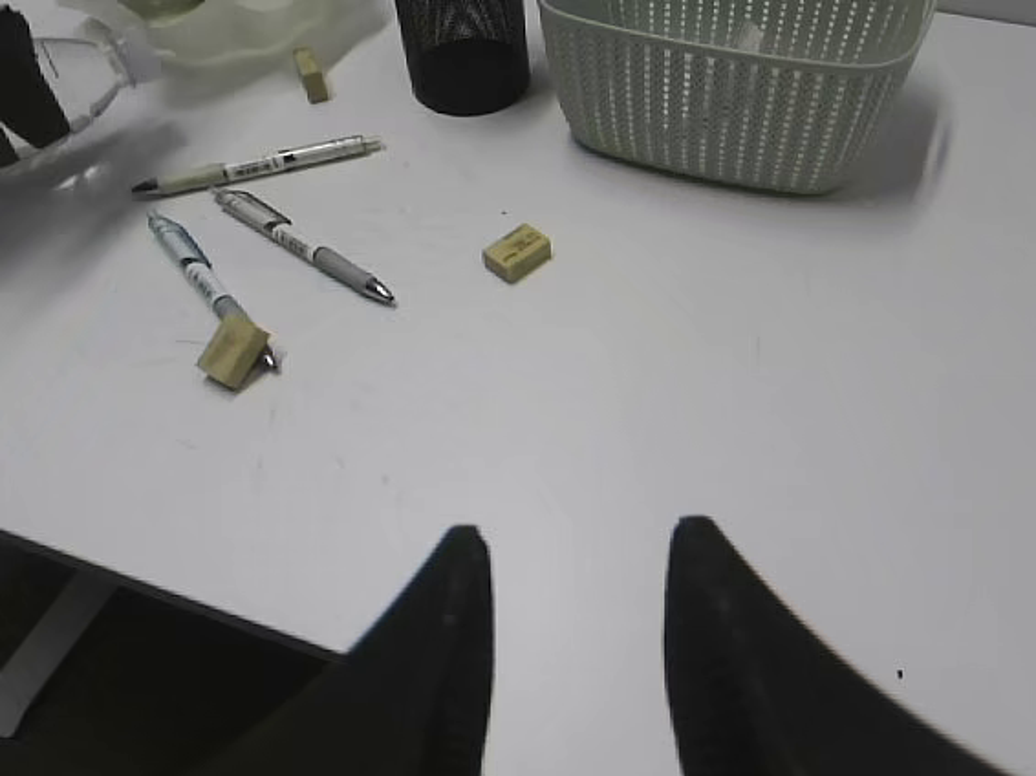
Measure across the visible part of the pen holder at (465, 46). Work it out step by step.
Actual size ≈ 7.5 cm
Edge pixels: (405, 58), (528, 58)
Apparent size = 528 − 405 = 123 px
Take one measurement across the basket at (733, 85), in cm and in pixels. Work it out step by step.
Actual size ≈ 18.2 cm
Edge pixels: (557, 97), (894, 97)
Apparent size = 894 − 557 = 337 px
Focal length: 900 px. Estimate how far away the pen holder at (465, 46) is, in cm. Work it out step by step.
Depth = focal length × actual size ÷ apparent size = 900 × 7.5 ÷ 123 = 54.9 cm
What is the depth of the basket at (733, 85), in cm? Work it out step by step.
Depth = focal length × actual size ÷ apparent size = 900 × 18.2 ÷ 337 = 48.6 cm
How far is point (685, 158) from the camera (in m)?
0.503
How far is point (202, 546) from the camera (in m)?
0.381
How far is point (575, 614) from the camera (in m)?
0.356
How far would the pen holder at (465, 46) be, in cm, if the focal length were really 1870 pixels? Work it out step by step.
Depth = focal length × actual size ÷ apparent size = 1870 × 7.5 ÷ 123 = 114.0 cm
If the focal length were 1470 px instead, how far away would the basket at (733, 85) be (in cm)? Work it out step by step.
Depth = focal length × actual size ÷ apparent size = 1470 × 18.2 ÷ 337 = 79.4 cm
